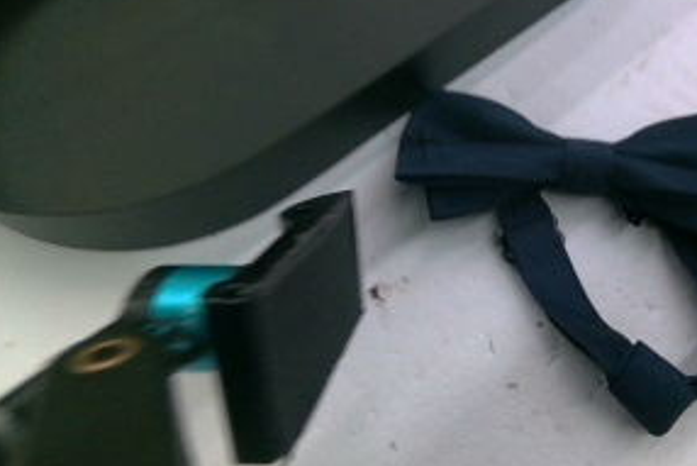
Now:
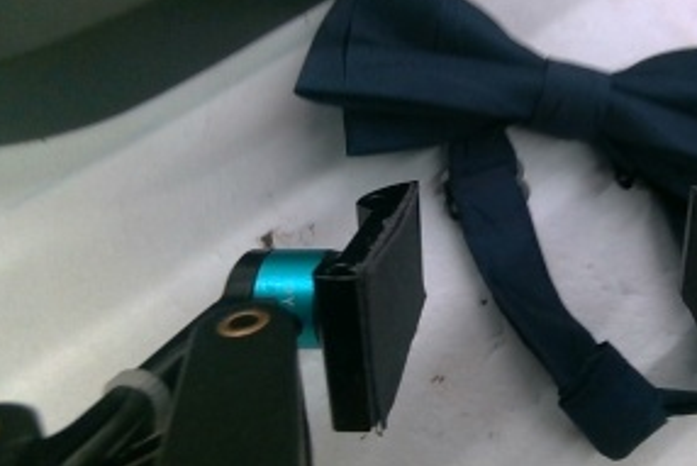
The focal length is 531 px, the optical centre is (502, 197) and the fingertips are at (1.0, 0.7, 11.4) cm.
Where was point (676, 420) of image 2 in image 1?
out of view
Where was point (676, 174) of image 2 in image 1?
[674, 211]
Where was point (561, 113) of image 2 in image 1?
[580, 174]
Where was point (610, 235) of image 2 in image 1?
[631, 265]
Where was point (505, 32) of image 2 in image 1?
[532, 124]
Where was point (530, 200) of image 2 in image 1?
[566, 243]
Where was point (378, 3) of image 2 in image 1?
[440, 114]
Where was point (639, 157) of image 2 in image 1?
[644, 201]
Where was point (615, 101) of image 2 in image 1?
[619, 162]
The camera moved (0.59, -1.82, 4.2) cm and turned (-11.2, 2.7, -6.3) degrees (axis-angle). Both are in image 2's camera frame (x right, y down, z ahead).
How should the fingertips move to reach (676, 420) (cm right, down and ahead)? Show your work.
In image 1: out of view, so can't triangulate
Depth ≈ 12.9 cm
Right of the camera = (x − centre x) × depth / focal length = (676 − 502) × 12.9 / 531 = 4.2 cm
Down from the camera = (y − centre y) × depth / focal length = (420 − 197) × 12.9 / 531 = 5.4 cm
Offset = (right, down, depth) − fingertips = (4.2, 5.4, 12.9) − (1.0, 0.7, 11.4) = (3.2, 4.7, 1.5) cm
Would the fingertips close on that exact spot? no
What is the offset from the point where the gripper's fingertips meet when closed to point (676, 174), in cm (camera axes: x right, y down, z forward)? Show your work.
In image 1: (674, 211)
Lens distortion: small
With the camera's turn undone = (674, 211) rotated by (11.2, -2.7, 6.3) degrees = (652, 125)
Disparity in y = 125 − 174 = -49 px
Pixels from centre = 125 − 197 = -72 px
Depth = (focal length × move down − pixels from centre × move ahead) / disparity = (531 × (-1.82) − (-72) × 4.2) / (-49) = (-966.42 − (-302.4)) / (-49) = -664.02 / (-49) = 13.6 cm
Right of the camera = (x − centre x) × depth / focal length = (676 − 502) × 13.6 / 531 = 4.5 cm
Down from the camera = (y − centre y) × depth / focal length = (174 − 197) × 13.6 / 531 = -0.6 cm
Offset = (right, down, depth) − fingertips = (4.5, -0.6, 13.6) − (1.0, 0.7, 11.4) = (3.5, -1.3, 2.2) cm
Would the fingertips close on that exact spot? no
